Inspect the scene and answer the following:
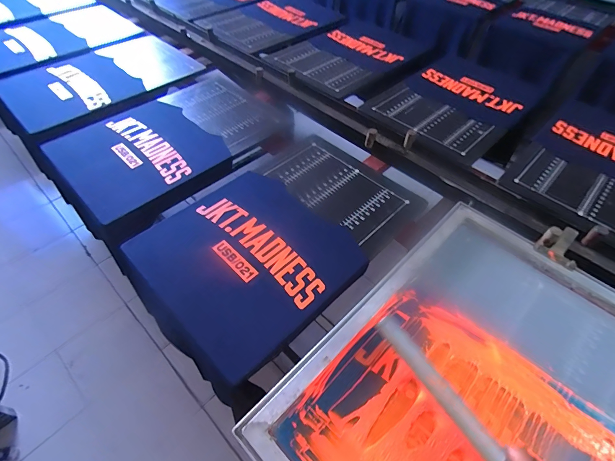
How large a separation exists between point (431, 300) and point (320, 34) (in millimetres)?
1230

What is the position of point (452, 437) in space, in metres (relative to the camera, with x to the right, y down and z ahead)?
(0.214, 0.306, 0.485)

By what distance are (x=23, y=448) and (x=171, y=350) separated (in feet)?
1.729

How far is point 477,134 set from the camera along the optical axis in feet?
3.168

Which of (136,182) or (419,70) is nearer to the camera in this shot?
(136,182)

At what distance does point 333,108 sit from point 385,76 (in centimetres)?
27.6

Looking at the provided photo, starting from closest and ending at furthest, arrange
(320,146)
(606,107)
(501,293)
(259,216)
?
(501,293)
(259,216)
(320,146)
(606,107)

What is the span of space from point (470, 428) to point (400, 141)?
756mm

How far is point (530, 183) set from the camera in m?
0.843

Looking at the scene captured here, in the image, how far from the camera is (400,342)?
42.5 centimetres

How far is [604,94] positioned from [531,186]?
0.864 meters

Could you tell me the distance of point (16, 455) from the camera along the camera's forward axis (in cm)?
109.2

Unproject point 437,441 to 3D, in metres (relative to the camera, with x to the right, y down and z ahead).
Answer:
(0.190, 0.310, 0.481)

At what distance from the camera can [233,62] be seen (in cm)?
129.7

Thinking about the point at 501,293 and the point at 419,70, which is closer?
the point at 501,293

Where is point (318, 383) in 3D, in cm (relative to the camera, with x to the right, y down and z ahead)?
(1.8, 24.4, 52.5)

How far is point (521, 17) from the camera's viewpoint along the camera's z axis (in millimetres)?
1490

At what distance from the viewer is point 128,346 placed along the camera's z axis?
1.404m

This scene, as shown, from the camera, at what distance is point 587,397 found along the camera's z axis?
0.532 meters

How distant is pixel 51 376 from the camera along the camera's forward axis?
1.269 m

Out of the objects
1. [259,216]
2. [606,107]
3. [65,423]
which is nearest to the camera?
[259,216]

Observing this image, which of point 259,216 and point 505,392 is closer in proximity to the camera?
point 505,392

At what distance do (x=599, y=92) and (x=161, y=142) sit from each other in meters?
1.623
